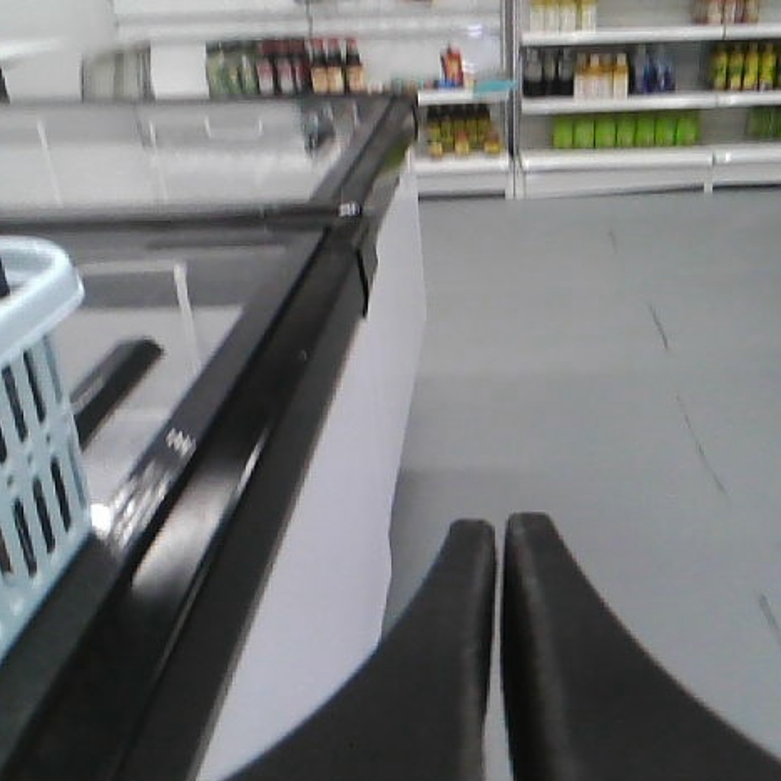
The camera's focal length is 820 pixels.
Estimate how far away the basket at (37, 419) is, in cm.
37.2
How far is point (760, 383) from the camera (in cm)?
224.8
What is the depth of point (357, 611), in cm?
89.1
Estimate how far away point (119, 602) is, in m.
0.385
